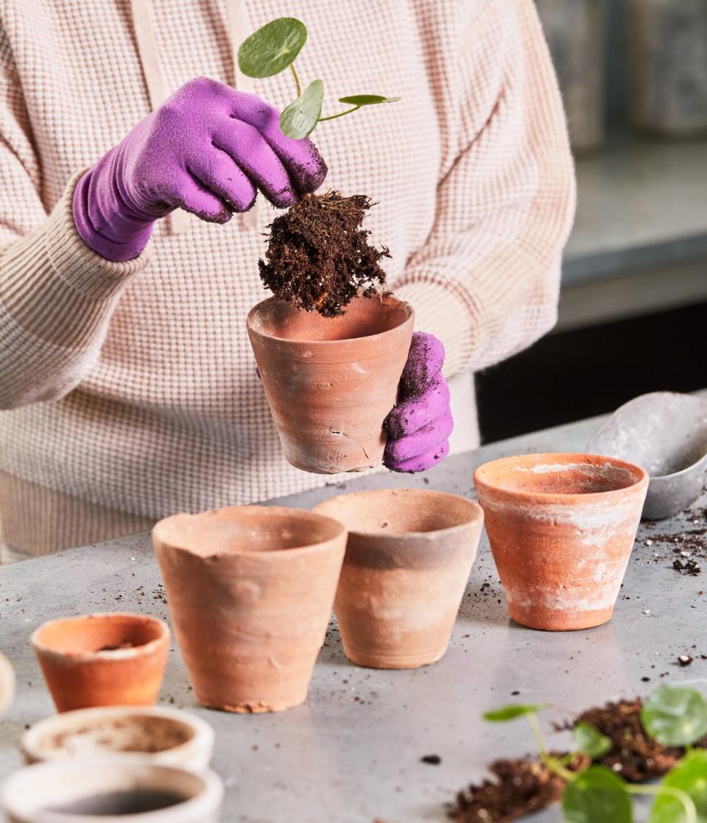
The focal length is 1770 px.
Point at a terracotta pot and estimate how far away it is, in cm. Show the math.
Location: (250, 600)
Edges: (247, 506), (252, 710)
Span in pixels = √((252 - 247)² + (710 - 506)²) = 204 px
True span ≈ 12.9 cm
Distance = focal length × true span / span in pixels = 1770 × 12.9 / 204 = 111.9 cm
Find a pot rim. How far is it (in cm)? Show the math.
Location: (247, 553)
Edges: (153, 534), (345, 531)
Span in pixels = √((345 - 153)² + (534 - 531)²) = 192 px
True span ≈ 12.1 cm
Distance = focal length × true span / span in pixels = 1770 × 12.1 / 192 = 111.5 cm
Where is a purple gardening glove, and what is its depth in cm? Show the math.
Location: (191, 166)
Edges: (74, 210), (305, 139)
Span in pixels = √((305 - 74)² + (210 - 139)²) = 242 px
True span ≈ 17.2 cm
Distance = focal length × true span / span in pixels = 1770 × 17.2 / 242 = 125.8 cm
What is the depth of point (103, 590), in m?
1.321
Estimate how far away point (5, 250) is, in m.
1.433
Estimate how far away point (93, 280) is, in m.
1.365
